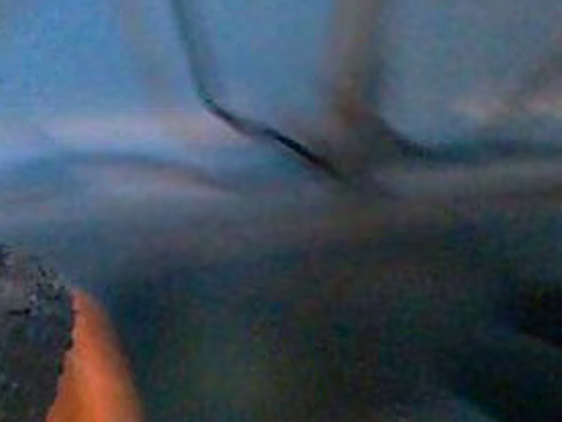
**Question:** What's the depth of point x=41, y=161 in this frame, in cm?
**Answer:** 47.5 cm

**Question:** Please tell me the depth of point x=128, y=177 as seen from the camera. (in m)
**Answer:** 0.484 m

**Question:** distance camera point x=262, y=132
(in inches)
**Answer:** 22.4 in

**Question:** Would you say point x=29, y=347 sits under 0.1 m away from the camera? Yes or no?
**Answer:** yes

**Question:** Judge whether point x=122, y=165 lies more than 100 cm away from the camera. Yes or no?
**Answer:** no

